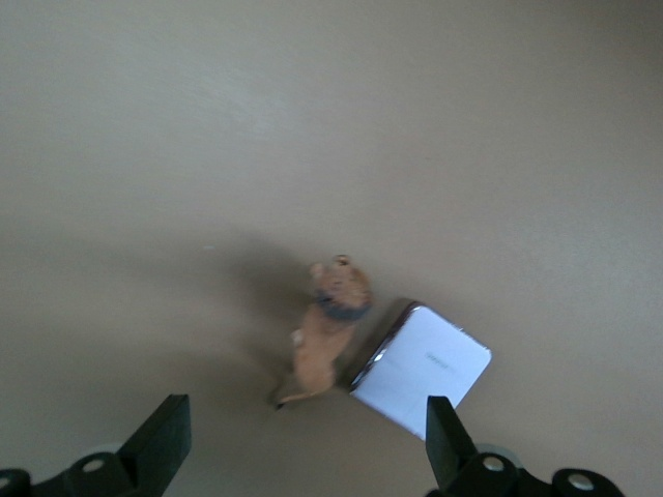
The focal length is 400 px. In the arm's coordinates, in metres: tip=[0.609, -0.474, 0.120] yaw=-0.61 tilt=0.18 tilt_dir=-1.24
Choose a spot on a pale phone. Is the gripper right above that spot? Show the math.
Pale phone: pixel (423, 364)
Where the gripper would land: (294, 304)
Error right in the image ~ 0.093 m
Error up in the image ~ -0.049 m
Image right, in the arm's axes = (cos(yaw), sin(yaw)) = (cos(-0.61), sin(-0.61)) = (0.820, -0.573)
Image up, in the arm's axes = (-sin(yaw), cos(yaw)) = (0.573, 0.820)
Move = error right * image right + error up * image up = 0.093 * (0.820, -0.573) + (-0.049) * (0.573, 0.820) = (0.048, -0.093) m
Target = tip + move = (0.609, -0.474) + (0.048, -0.093) = (0.657, -0.567) m
Distance to move = sqrt(0.048**2 + (-0.093)**2) = 0.105 m
Lined up (within 0.02 m)? 0.105 >= 0.02, so no
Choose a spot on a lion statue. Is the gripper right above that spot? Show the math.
Lion statue: pixel (332, 326)
Where the gripper would land: (294, 304)
Error right in the image ~ 0.020 m
Error up in the image ~ 0.003 m
Image right, in the arm's axes = (cos(yaw), sin(yaw)) = (cos(-0.61), sin(-0.61)) = (0.820, -0.573)
Image up, in the arm's axes = (-sin(yaw), cos(yaw)) = (0.573, 0.820)
Move = error right * image right + error up * image up = 0.020 * (0.820, -0.573) + 0.003 * (0.573, 0.820) = (0.018, -0.009) m
Target = tip + move = (0.609, -0.474) + (0.018, -0.009) = (0.627, -0.483) m
Distance to move = sqrt(0.018**2 + (-0.009)**2) = 0.02012 m
Lined up (within 0.02 m)? 0.02012 >= 0.02, so no
